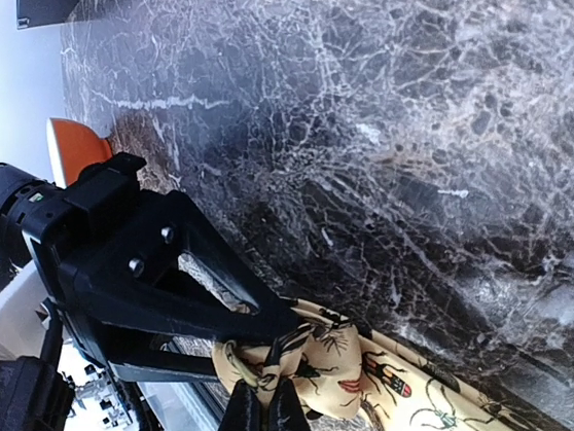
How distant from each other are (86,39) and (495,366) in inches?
17.02

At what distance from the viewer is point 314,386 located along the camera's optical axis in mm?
102

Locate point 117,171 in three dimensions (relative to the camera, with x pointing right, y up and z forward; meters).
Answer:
(-0.072, 0.019, 0.137)

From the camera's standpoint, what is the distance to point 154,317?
10.9 cm

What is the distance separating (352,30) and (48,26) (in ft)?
2.073

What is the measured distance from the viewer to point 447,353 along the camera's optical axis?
0.093m

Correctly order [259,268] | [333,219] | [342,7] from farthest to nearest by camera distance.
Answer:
[259,268]
[333,219]
[342,7]

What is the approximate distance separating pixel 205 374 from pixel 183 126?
0.414 ft

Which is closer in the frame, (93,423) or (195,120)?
(195,120)

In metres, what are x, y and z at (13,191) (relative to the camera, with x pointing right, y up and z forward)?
(-0.141, 0.012, 0.144)

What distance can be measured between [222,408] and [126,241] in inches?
8.75

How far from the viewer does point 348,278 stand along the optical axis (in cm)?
11.8

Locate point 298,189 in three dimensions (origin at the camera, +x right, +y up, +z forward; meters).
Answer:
(0.004, 0.009, 0.125)

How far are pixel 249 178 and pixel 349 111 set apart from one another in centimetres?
6.0

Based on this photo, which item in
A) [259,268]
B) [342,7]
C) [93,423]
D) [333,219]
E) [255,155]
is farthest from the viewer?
[93,423]

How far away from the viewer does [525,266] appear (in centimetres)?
7.1

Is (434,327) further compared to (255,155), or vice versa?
(255,155)

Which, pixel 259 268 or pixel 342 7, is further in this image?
pixel 259 268

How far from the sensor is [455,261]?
0.281ft

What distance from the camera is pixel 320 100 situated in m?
0.106

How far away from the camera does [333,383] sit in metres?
0.100

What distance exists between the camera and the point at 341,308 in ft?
0.409

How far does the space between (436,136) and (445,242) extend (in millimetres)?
27
